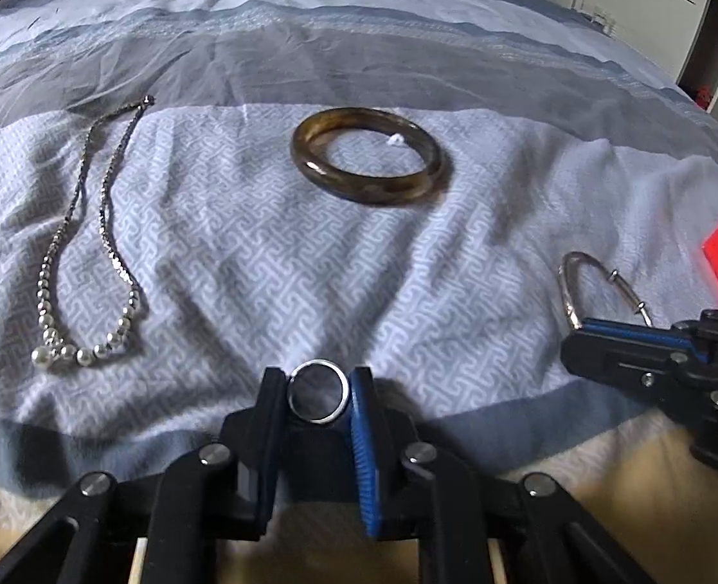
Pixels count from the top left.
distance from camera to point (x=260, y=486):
73 mm
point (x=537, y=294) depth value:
151 mm
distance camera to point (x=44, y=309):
107 mm
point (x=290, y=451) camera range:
106 mm
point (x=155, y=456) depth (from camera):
93 mm
